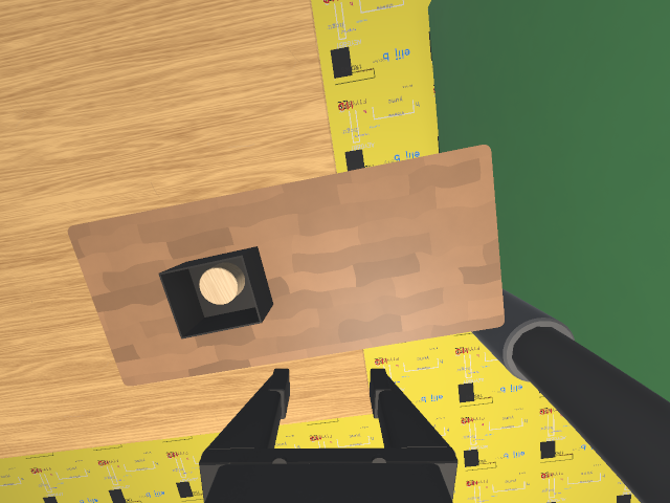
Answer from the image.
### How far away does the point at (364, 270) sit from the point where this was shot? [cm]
about 35.8 cm

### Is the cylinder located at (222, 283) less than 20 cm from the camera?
no

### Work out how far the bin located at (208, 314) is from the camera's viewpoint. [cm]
about 37.1 cm

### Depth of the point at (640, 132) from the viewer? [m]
about 0.323 m

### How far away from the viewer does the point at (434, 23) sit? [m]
about 0.831 m

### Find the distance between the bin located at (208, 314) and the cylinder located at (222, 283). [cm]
about 6.8 cm

